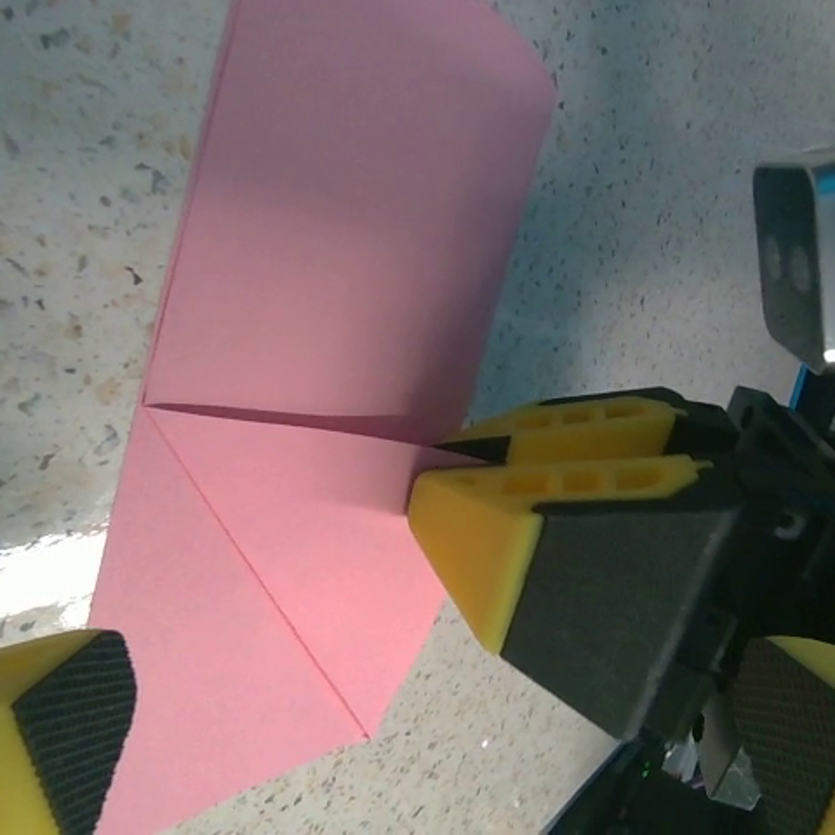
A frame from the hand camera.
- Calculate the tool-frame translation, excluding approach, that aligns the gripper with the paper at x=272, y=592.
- left by 0.037 metres / down by 0.032 metres
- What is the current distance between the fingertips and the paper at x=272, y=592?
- 0.070 metres
